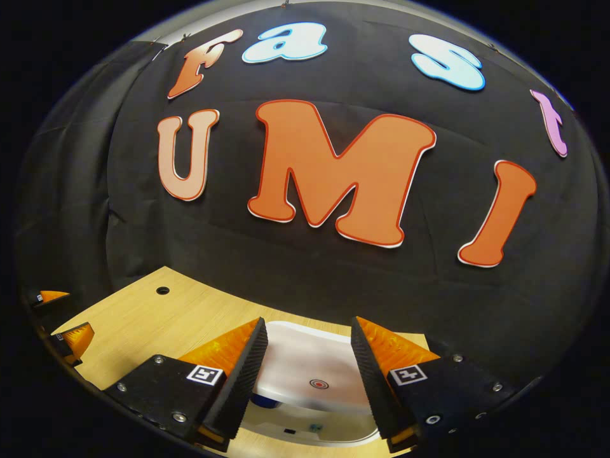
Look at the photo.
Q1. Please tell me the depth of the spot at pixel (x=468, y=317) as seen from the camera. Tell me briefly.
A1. The spot at pixel (x=468, y=317) sits about 40.9 cm away.

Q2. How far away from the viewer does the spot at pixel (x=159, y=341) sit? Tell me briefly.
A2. It's about 36.7 cm away.

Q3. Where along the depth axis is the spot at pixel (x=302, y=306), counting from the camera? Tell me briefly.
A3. Roughly 56.4 cm from the viewpoint.

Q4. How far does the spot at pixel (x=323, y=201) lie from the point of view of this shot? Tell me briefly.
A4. It's roughly 39.8 cm from the lens.

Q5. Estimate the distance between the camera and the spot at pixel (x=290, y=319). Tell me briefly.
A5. The spot at pixel (x=290, y=319) sits about 59.1 cm away.

